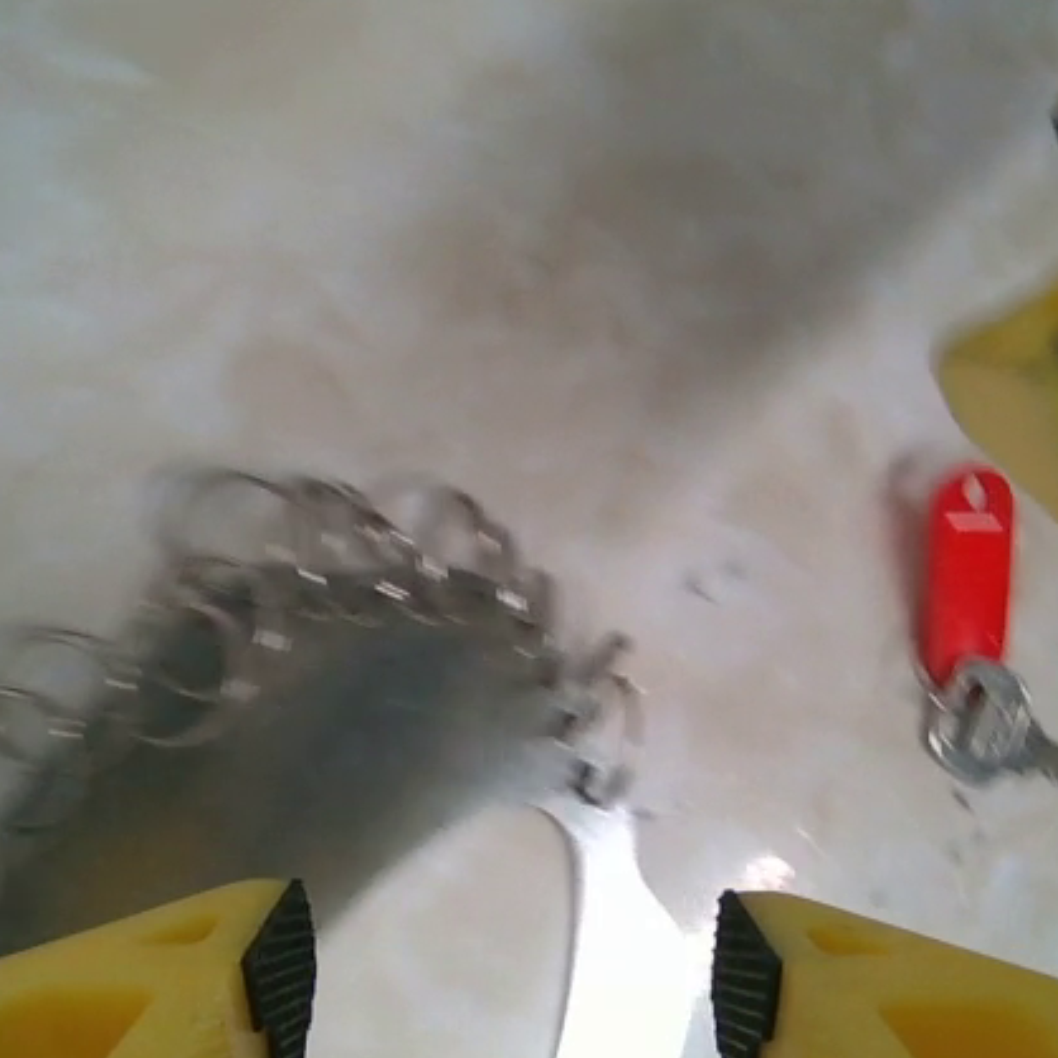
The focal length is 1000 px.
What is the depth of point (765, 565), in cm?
20.3
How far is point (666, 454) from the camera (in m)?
0.201
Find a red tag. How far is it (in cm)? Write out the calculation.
Position in the image: (960, 616)
Endpoints: (960, 658), (976, 467)
Size in the image = sqrt((976 - 960)**2 + (658 - 467)**2) = 192 px
Physical size ~ 4.1 cm
Depth = focal length * physical size / size in the image = 1000 * 4.1 / 192 = 21.4 cm
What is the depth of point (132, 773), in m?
0.157
